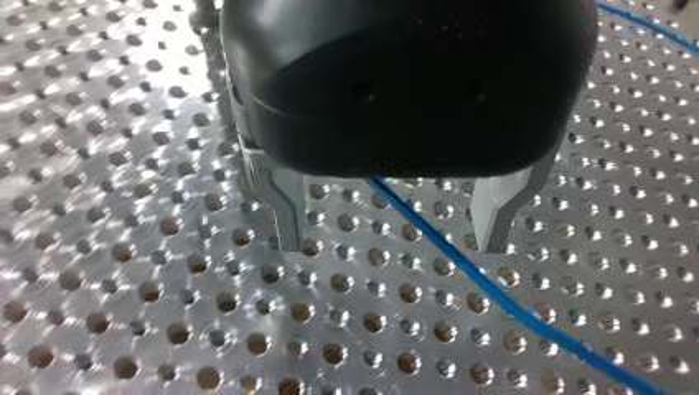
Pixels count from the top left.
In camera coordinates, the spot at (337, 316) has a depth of 19.4 centimeters.
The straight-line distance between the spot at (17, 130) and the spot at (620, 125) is 29.4 centimeters.
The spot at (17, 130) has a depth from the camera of 21.3 centimeters.
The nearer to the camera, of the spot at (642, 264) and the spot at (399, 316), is the spot at (399, 316).
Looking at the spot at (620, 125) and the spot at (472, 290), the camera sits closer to the spot at (472, 290).
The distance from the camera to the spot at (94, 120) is 22.1 centimeters.
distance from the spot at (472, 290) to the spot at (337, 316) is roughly 5.8 centimeters
